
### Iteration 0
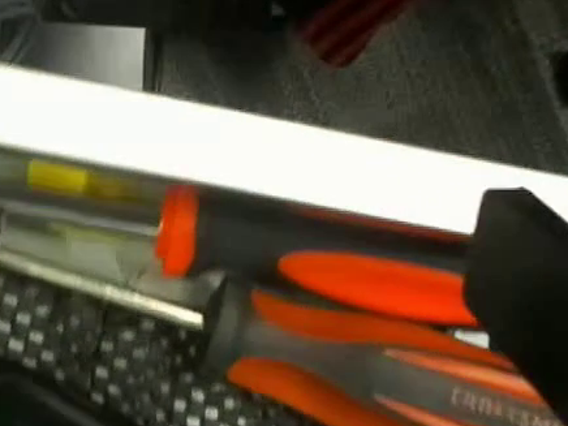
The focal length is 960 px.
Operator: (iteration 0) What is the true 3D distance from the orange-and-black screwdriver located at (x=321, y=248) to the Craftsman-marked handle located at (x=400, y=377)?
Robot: 43 millimeters
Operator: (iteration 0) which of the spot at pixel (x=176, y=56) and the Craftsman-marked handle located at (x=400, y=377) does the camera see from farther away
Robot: the spot at pixel (x=176, y=56)

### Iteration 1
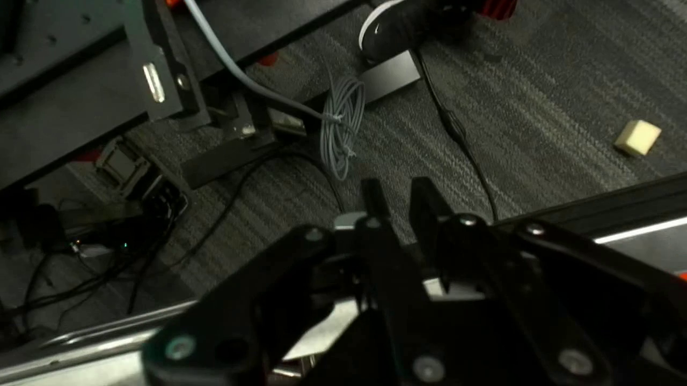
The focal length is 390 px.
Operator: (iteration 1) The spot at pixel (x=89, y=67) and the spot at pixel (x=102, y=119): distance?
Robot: 40 millimeters
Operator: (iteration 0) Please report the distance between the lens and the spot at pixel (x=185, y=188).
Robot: 283 millimeters
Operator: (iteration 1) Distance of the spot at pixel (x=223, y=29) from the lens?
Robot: 286 millimeters
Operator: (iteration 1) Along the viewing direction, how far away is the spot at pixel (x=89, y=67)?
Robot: 309 millimeters
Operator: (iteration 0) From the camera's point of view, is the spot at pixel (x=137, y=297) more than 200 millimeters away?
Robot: yes
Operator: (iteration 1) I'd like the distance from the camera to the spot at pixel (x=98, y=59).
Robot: 306 millimeters
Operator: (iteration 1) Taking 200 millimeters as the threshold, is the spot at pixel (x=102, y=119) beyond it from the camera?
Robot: yes
